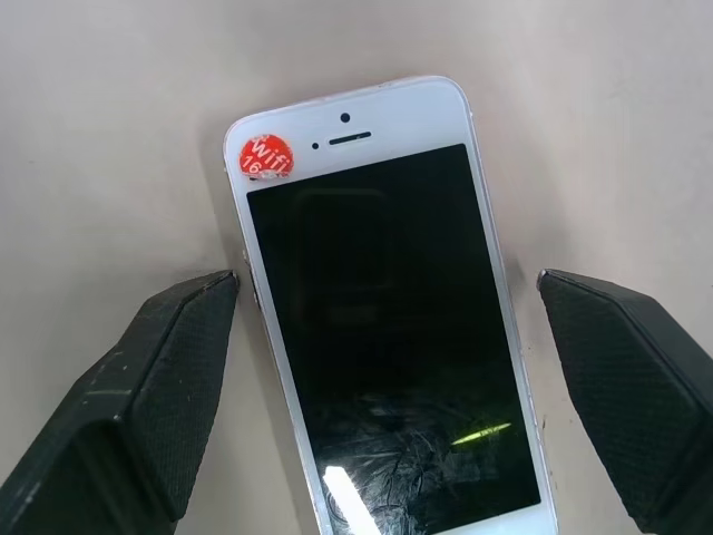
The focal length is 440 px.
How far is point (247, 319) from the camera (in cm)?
10.6
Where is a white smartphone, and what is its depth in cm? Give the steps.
Position in the image: (360, 192)
Opposite edges: (273, 350), (508, 300)
Apparent size = sqrt((508 - 273)^2 + (350 - 300)^2) = 240 px
Actual size: about 5.5 cm
Depth = focal length * actual size / apparent size = 440 * 5.5 / 240 = 10.1 cm
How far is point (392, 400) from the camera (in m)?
0.099
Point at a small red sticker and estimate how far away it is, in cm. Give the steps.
Position in the image: (265, 158)
Opposite edges: (240, 157), (292, 157)
Apparent size = 292 - 240 = 52 px
Actual size: about 1.1 cm
Depth = focal length * actual size / apparent size = 440 * 1.1 / 52 = 9.3 cm
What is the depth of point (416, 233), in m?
0.100
